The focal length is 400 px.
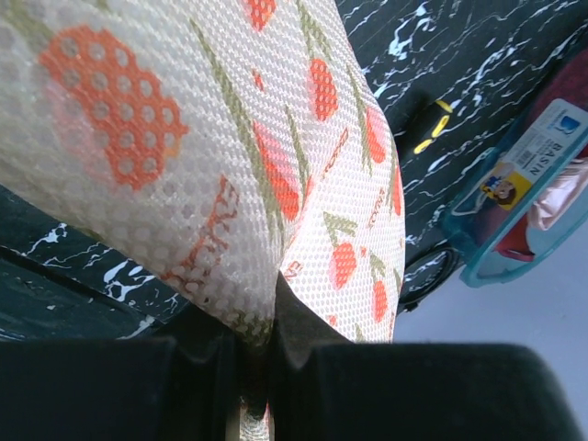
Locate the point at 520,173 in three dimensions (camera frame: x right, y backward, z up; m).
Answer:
(0.257, -0.475, 0.054)

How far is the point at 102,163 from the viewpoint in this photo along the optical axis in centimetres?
7.4

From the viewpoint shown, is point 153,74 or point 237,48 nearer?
point 153,74

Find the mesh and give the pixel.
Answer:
[244, 174]

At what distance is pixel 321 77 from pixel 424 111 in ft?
0.853

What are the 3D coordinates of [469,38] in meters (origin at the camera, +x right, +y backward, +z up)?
(0.153, -0.362, 0.160)

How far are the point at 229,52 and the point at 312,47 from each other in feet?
0.158

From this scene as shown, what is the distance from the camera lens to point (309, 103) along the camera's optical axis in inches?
5.76

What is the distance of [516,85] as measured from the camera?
0.453 metres

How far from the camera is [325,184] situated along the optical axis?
156mm

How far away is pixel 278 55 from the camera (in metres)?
0.136

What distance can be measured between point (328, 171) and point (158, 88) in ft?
0.280

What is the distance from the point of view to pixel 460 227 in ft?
1.943

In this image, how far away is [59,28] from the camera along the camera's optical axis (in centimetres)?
6.8

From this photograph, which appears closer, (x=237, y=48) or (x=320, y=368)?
(x=320, y=368)

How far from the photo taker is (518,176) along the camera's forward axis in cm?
47.7

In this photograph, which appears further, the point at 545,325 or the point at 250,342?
the point at 545,325
